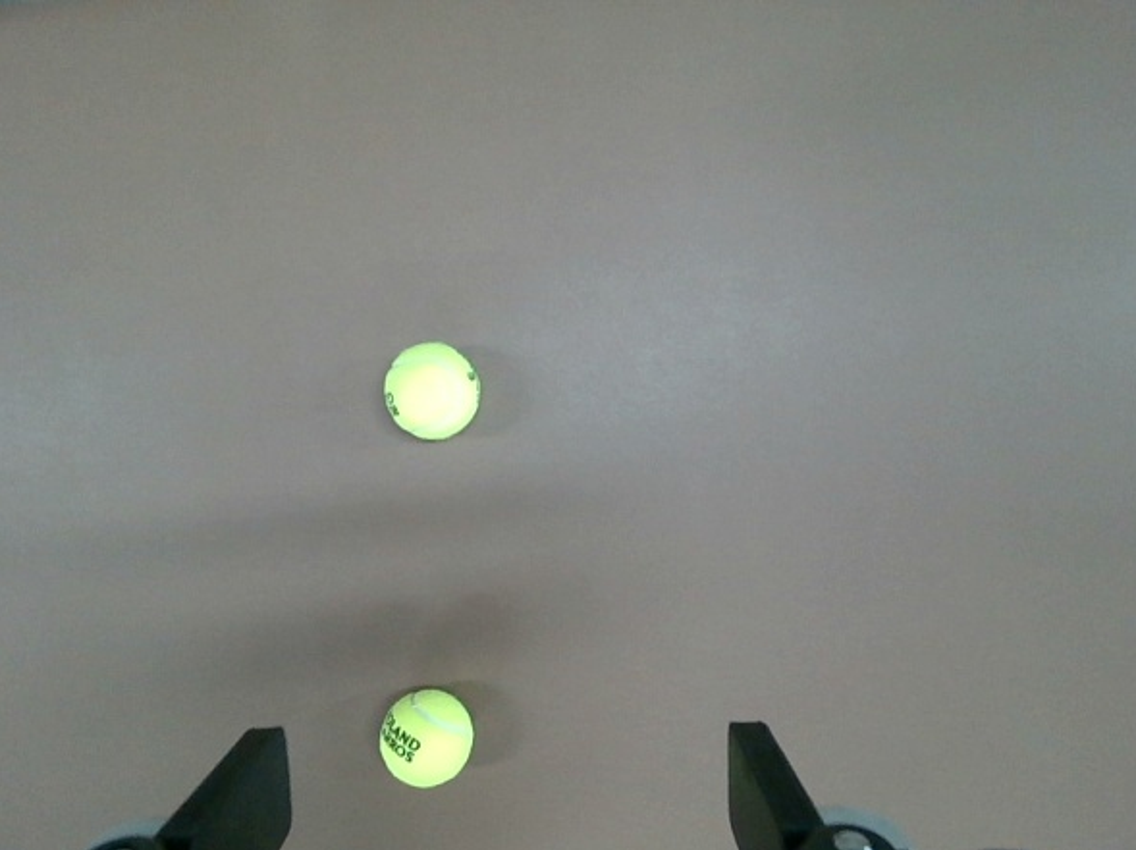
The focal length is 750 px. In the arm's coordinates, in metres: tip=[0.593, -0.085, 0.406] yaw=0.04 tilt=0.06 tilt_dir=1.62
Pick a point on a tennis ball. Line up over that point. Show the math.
Tennis ball: pixel (427, 727)
Going straight down, the gripper lands at: (539, 515)
Offset right in the picture ≈ -0.080 m
Offset up in the picture ≈ -0.143 m
Picture right, in the arm's axes = (cos(yaw), sin(yaw)) = (cos(0.04), sin(0.04)) = (0.999, 0.040)
Picture up, in the arm's axes = (-sin(yaw), cos(yaw)) = (-0.040, 0.999)
Move = offset right · picture right + offset up · picture up = -0.080 · (0.999, 0.040) + (-0.143) · (-0.040, 0.999) = (-0.074, -0.146) m
Goal = tip + move = (0.593, -0.085) + (-0.074, -0.146) = (0.519, -0.231) m
Length of the move = √((-0.074)² + (-0.146)²) = 0.164 m
Lined up to begin with (within 0.02 m)? 0.164 ≥ 0.02, so no
